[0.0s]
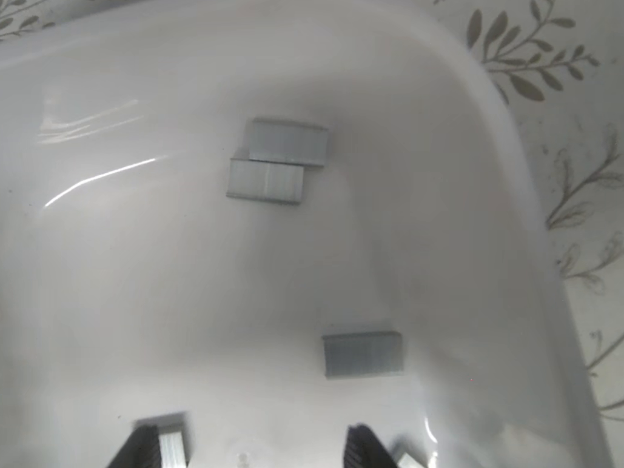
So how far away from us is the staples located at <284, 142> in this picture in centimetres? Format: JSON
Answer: {"result_cm": 14.4}
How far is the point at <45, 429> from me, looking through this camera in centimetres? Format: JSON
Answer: {"result_cm": 13.8}
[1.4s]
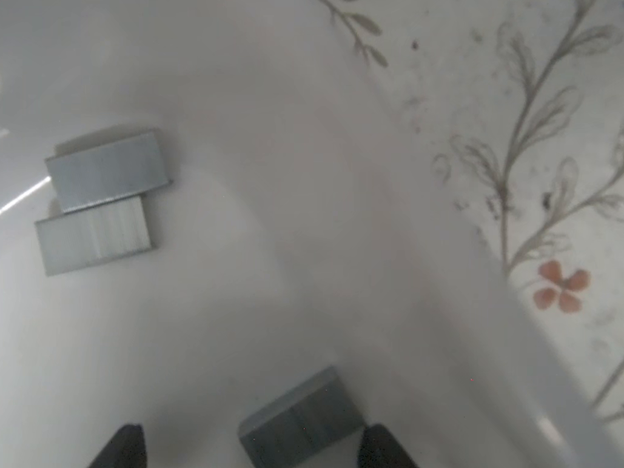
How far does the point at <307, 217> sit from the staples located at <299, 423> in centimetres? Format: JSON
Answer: {"result_cm": 4.6}
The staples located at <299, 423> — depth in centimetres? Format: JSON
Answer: {"result_cm": 10.0}
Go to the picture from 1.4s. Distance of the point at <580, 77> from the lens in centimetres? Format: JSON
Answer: {"result_cm": 10.2}
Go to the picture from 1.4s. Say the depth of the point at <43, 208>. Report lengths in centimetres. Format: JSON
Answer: {"result_cm": 9.4}
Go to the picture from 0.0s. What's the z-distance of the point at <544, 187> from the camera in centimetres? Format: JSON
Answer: {"result_cm": 16.2}
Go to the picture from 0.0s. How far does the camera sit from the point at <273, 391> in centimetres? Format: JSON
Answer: {"result_cm": 14.6}
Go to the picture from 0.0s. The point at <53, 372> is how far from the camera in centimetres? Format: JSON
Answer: {"result_cm": 13.8}
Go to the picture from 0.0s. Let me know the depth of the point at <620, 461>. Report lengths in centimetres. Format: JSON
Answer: {"result_cm": 16.2}
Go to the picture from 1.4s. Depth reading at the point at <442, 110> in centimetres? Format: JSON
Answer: {"result_cm": 10.1}
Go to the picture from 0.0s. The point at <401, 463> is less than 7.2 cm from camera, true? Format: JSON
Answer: {"result": false}
